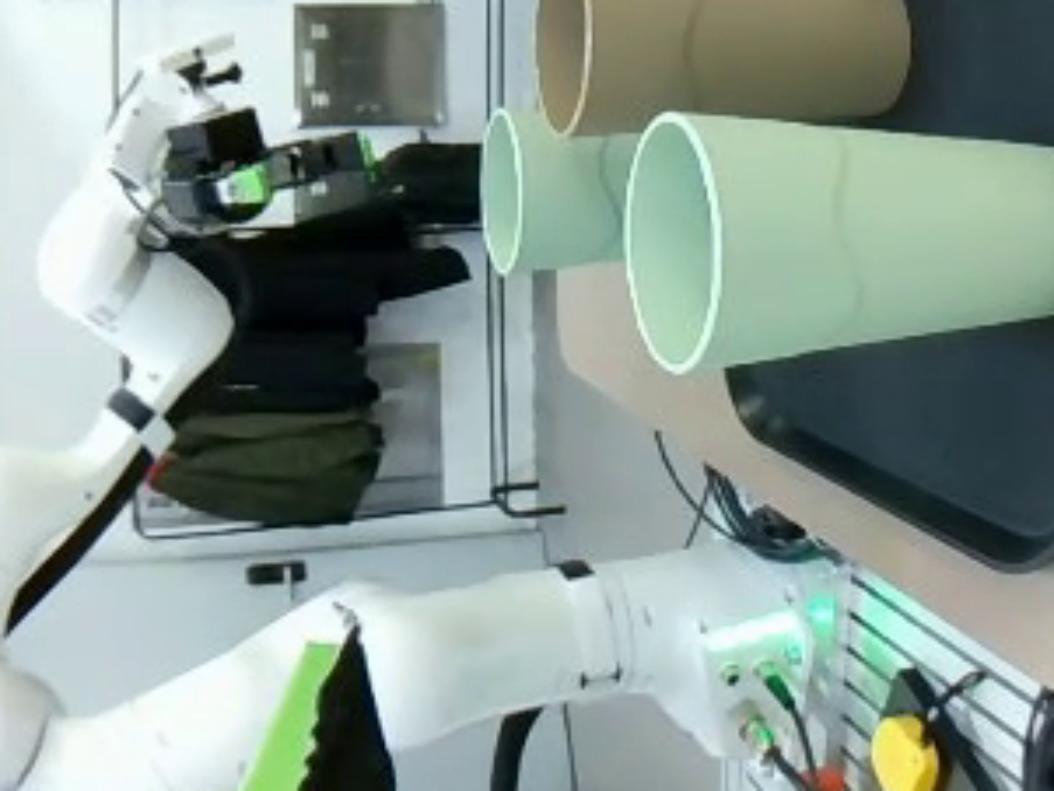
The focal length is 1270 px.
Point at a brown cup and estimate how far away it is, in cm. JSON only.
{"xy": [649, 33], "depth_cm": 50.8}
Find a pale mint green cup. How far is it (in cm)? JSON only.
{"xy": [779, 236], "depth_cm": 39.2}
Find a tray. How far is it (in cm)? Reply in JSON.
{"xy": [968, 435], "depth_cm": 54.4}
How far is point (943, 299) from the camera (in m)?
0.431
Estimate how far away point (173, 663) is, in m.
4.044
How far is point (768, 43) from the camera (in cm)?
53.3
